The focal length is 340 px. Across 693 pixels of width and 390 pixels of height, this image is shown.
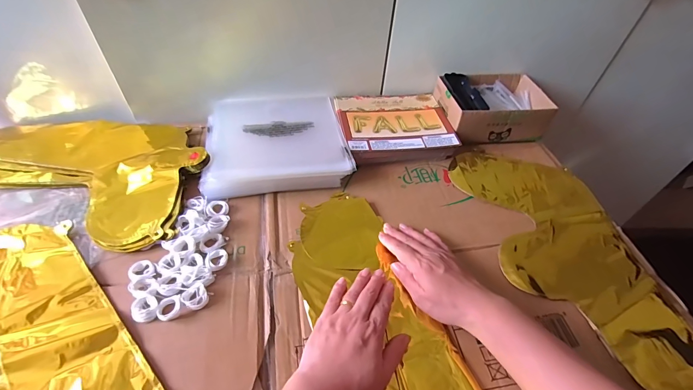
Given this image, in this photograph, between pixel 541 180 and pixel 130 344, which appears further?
pixel 541 180

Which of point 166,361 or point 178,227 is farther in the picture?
point 178,227

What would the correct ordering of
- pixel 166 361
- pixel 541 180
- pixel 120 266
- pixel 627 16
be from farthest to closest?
1. pixel 627 16
2. pixel 541 180
3. pixel 120 266
4. pixel 166 361

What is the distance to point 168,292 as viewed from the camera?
0.398 m

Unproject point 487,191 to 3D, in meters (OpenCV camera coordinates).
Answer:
(0.226, -0.005, 0.548)

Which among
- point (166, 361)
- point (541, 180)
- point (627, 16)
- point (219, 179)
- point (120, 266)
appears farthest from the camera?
point (627, 16)

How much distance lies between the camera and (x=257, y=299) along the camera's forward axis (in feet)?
1.344

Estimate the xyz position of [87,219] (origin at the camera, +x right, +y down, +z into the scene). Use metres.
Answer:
(-0.353, 0.034, 0.464)

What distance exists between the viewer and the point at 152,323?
379mm

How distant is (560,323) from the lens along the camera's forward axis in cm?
41.3

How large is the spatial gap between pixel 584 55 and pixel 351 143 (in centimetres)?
53.5

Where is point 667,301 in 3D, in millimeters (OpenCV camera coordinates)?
(419, 139, 445)

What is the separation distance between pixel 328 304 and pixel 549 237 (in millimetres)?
329

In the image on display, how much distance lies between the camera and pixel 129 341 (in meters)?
0.367

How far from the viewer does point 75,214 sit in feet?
1.581

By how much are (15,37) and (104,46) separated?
13.17 inches

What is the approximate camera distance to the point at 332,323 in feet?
1.199

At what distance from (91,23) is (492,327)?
67.7cm

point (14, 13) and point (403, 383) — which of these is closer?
point (403, 383)

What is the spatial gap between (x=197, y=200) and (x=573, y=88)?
785 mm

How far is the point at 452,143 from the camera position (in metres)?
0.579

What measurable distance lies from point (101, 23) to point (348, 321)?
0.568m

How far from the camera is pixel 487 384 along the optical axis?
0.363 m
